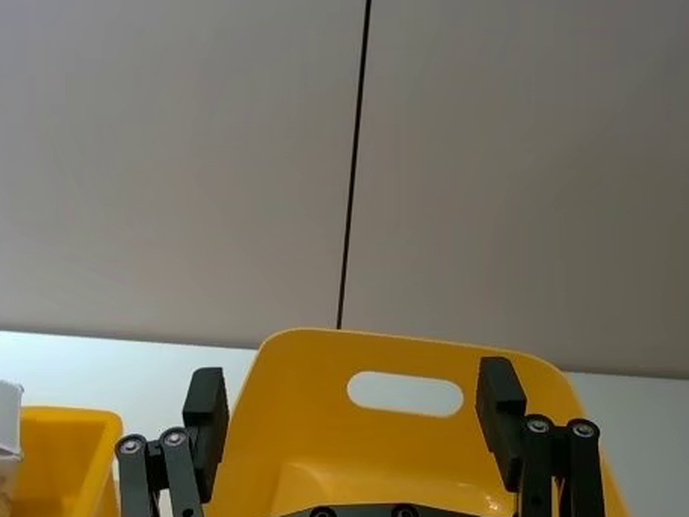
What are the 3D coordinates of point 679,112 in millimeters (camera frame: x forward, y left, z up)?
(454, -250, 109)

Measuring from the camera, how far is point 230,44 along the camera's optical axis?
44.4cm

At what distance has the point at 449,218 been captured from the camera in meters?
0.51

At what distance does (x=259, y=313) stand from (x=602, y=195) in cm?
32.0

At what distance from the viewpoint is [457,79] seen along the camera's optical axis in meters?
0.45

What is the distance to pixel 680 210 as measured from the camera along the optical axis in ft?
1.63

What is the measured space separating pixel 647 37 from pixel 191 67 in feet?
1.08

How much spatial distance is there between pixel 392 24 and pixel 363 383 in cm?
30.4

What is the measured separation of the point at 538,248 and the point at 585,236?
39 millimetres

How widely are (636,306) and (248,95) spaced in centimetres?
39.2

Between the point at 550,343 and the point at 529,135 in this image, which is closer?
the point at 529,135

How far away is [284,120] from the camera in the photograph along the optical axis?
471mm

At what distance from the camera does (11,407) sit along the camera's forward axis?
32.1 centimetres

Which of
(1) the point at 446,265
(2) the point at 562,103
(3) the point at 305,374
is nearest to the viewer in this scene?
(3) the point at 305,374

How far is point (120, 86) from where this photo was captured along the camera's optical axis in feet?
1.51

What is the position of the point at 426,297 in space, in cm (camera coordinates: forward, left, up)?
(55.8, -7.7, -3.6)

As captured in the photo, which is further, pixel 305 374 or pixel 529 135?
pixel 529 135

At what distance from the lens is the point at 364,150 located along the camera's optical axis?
1.580 ft

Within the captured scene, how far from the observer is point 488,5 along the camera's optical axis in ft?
1.39

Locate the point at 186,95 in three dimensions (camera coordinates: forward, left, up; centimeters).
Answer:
(46.3, 12.2, 12.5)

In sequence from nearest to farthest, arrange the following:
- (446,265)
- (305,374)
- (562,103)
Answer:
(305,374) → (562,103) → (446,265)

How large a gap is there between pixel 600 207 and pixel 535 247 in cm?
6.1
